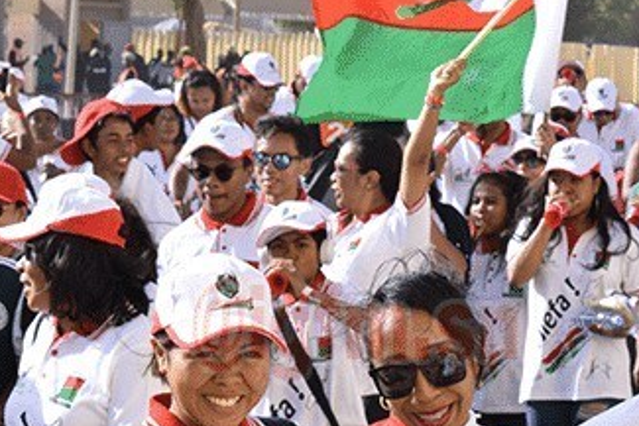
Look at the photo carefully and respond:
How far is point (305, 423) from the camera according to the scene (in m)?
6.74

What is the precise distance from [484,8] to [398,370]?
3.67 meters

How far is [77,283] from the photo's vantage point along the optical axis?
555cm

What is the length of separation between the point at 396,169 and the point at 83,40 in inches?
1890

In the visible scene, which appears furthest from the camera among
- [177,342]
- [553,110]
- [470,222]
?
[553,110]

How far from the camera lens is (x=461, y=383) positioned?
457 centimetres

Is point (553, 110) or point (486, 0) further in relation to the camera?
point (553, 110)

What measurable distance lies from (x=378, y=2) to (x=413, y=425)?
149 inches

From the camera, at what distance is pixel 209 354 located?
4330 millimetres

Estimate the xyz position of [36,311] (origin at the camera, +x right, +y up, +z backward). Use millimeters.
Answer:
(-782, -272, -5892)

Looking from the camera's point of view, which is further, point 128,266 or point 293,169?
point 293,169

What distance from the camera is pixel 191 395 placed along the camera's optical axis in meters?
4.32

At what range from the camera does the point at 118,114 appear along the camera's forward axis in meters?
10.0

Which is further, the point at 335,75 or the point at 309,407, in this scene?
the point at 335,75

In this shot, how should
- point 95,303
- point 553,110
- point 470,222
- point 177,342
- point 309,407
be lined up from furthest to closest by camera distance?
point 553,110 > point 470,222 > point 309,407 > point 95,303 > point 177,342

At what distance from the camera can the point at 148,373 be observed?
5162 mm

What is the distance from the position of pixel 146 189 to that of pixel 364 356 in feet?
16.4

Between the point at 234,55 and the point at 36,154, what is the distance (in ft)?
79.9

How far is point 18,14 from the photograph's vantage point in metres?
59.8

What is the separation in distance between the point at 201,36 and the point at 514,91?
38.8 metres

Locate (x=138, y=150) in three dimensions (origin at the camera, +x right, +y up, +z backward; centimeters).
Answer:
(-91, 32, -1080)

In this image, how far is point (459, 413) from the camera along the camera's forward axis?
179 inches

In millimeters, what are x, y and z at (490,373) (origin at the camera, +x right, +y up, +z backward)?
(732, -690, -9075)
